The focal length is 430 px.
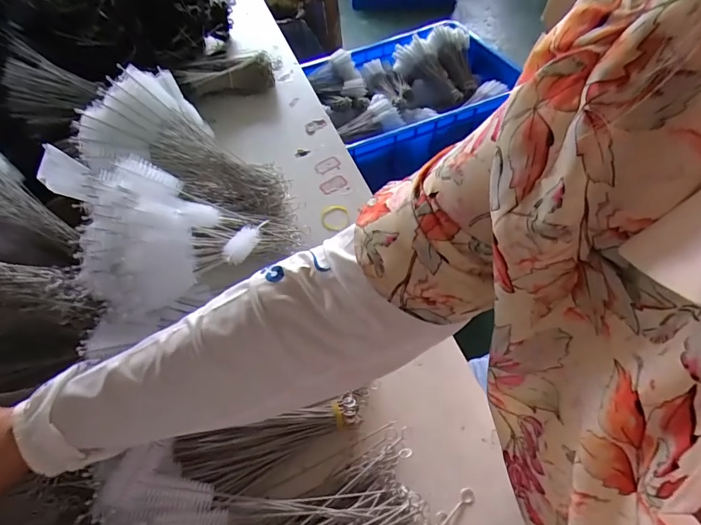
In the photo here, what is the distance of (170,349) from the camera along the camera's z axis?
283 mm

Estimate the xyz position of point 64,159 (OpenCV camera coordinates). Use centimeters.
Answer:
(-35.7, -12.8, 53.0)

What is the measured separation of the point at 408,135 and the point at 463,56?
0.351m

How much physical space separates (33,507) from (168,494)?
0.095 m

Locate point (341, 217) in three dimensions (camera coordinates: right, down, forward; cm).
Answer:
(-1.2, -5.8, 54.8)

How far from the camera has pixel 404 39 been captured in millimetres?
1222

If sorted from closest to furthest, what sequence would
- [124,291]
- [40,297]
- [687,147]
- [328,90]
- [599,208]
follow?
[687,147] → [599,208] → [124,291] → [40,297] → [328,90]

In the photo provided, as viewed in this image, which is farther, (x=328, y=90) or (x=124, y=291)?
(x=328, y=90)

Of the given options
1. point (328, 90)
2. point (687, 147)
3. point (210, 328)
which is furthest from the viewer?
point (328, 90)

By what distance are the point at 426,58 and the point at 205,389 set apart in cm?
110.4

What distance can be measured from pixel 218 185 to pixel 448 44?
3.086ft

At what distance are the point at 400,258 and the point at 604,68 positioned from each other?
12.5 cm

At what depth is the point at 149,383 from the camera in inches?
11.04

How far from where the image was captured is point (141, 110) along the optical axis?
43.5cm

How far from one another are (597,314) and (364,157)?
0.834 metres

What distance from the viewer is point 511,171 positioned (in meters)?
0.192

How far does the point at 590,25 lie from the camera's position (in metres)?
0.176

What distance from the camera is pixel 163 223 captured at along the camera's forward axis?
341mm

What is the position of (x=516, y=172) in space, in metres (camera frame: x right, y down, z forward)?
(0.074, -0.041, 0.191)

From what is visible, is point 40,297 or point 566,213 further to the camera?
point 40,297

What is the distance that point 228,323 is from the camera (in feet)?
0.925

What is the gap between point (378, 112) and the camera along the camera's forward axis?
42.41 inches

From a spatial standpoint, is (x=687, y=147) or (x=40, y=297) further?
(x=40, y=297)
